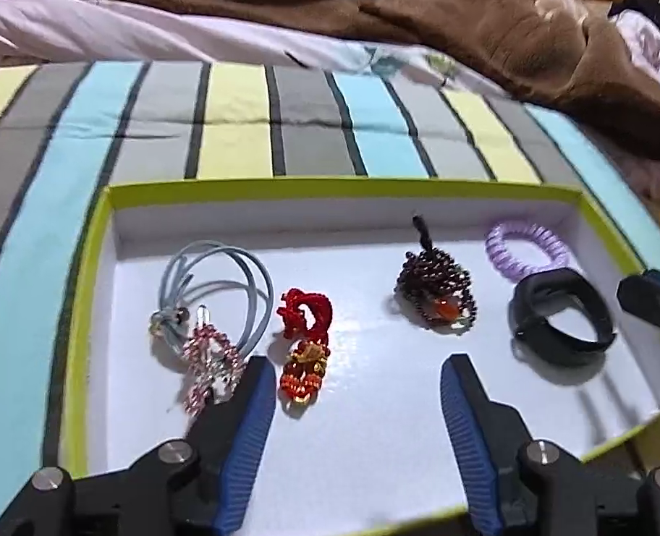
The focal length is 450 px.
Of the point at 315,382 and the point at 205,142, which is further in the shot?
the point at 205,142

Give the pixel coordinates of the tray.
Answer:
(631, 427)

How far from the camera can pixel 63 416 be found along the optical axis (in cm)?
14.3

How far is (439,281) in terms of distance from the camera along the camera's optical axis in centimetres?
19.9

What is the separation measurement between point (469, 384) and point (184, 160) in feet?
0.696

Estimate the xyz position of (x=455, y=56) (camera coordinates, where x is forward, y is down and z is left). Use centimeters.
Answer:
(53.4, -28.4, -16.6)

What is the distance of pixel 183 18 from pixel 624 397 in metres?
0.562

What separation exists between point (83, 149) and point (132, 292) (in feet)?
0.390

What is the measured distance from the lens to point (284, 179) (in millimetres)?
202

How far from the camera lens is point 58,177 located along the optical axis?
0.723 ft

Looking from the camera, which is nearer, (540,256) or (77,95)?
(540,256)

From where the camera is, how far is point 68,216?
20.5 cm

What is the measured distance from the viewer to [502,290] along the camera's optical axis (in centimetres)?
22.6

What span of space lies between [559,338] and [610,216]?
0.181 meters

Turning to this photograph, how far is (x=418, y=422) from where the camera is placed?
17.0cm

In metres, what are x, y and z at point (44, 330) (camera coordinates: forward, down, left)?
(0.163, 0.028, 0.124)

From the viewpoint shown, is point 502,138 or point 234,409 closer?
point 234,409

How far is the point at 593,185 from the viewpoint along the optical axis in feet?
1.083
